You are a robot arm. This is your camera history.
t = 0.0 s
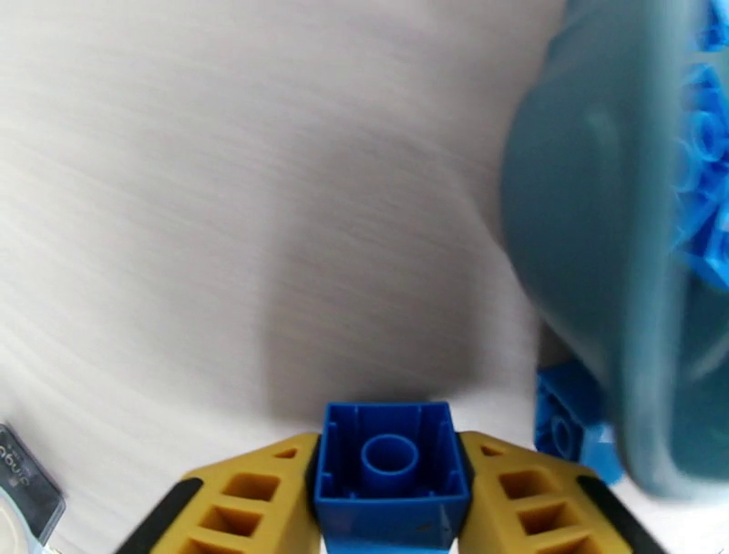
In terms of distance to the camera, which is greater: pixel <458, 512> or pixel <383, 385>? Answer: Pixel <383, 385>.
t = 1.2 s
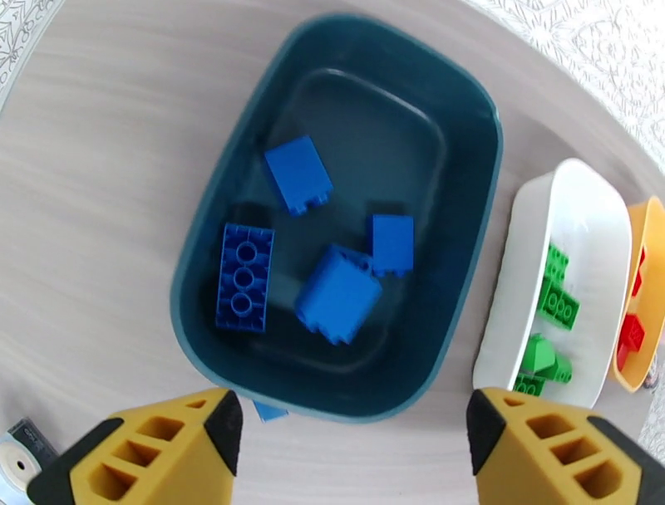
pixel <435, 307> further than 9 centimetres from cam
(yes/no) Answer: Yes.
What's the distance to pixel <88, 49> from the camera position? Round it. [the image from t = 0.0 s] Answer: About 7 centimetres.
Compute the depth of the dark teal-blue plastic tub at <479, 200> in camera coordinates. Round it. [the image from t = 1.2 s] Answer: About 22 centimetres.
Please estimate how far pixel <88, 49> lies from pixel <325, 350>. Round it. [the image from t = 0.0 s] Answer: About 11 centimetres.
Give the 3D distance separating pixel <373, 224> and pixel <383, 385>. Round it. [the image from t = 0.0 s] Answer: About 4 centimetres.
